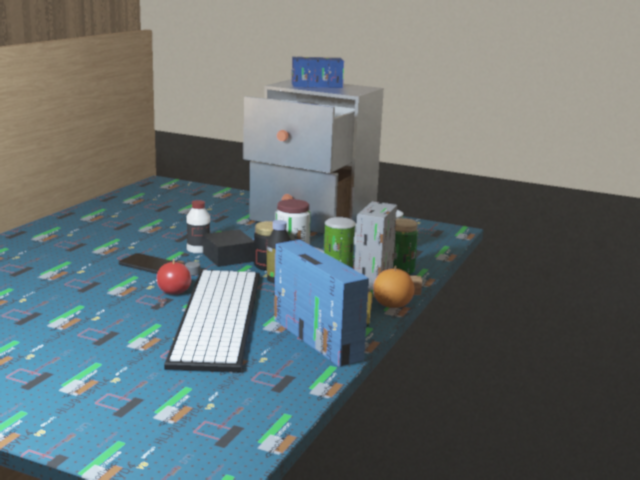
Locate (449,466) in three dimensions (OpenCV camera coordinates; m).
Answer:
(0.414, 0.724, 2.705)

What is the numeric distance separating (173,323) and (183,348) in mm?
144

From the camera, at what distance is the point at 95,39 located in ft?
7.392

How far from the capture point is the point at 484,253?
15.227ft

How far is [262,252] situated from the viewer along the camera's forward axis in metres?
1.863

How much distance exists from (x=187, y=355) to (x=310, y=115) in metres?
0.768

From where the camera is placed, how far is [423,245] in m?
2.087

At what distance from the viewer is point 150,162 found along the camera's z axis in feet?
8.475

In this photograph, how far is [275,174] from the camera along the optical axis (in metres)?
2.127

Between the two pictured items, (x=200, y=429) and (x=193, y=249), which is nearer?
(x=200, y=429)

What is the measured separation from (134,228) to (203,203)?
0.264 m

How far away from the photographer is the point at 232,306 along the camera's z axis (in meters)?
1.649

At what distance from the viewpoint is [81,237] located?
80.53 inches

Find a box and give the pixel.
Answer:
[317,72]

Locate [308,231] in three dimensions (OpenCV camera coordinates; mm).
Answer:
(-27, -20, 1970)

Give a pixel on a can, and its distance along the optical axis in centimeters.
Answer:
(340,240), 182.4 centimeters

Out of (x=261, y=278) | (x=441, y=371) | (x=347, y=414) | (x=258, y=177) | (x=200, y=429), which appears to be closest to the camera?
(x=200, y=429)

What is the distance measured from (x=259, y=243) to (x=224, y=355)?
0.452m

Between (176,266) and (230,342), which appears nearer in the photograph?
(230,342)
